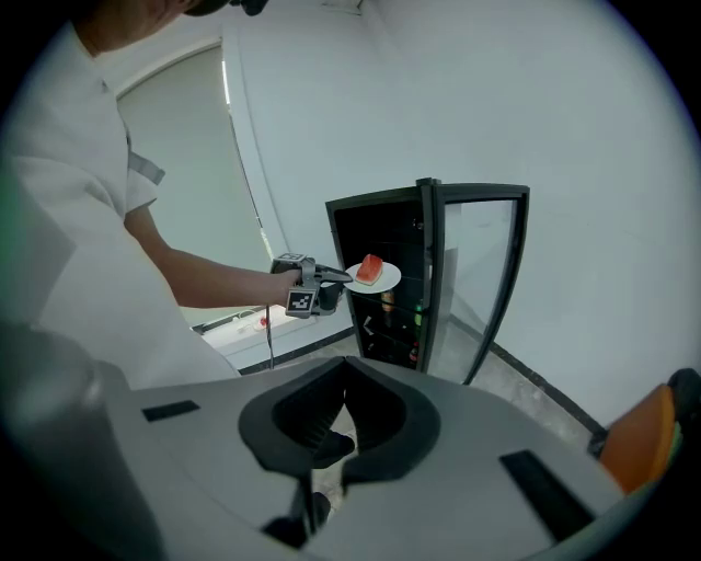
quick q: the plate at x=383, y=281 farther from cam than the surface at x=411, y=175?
no
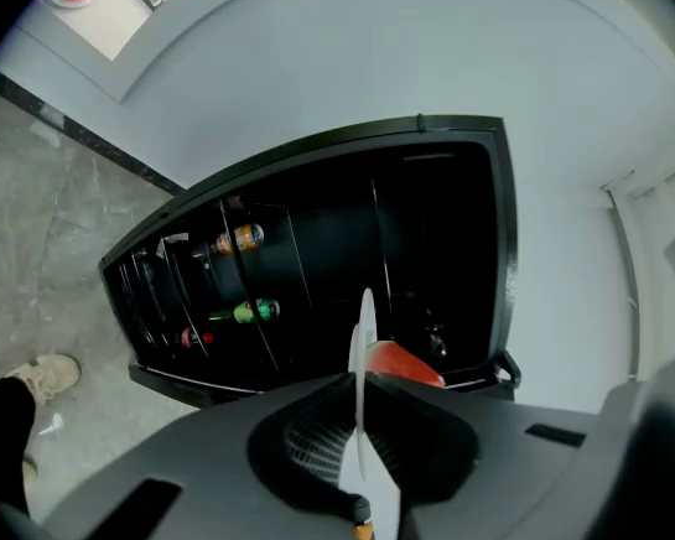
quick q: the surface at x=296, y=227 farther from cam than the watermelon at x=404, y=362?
yes
